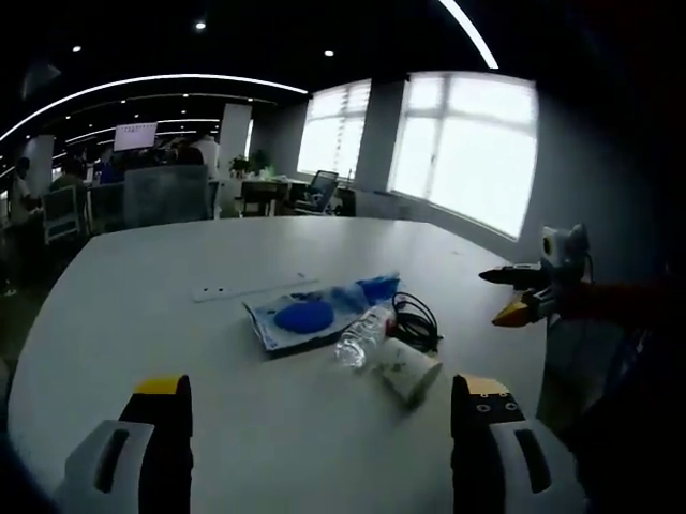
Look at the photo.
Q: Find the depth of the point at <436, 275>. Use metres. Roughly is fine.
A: Somewhere near 0.67 metres.
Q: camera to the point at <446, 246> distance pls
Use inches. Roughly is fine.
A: Around 40 inches.
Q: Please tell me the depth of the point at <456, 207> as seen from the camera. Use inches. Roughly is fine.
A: About 82 inches from the camera.
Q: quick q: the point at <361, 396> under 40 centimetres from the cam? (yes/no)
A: Yes.
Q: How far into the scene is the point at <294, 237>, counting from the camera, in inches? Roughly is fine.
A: Depth: 31 inches.
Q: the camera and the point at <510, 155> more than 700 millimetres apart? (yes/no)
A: Yes.
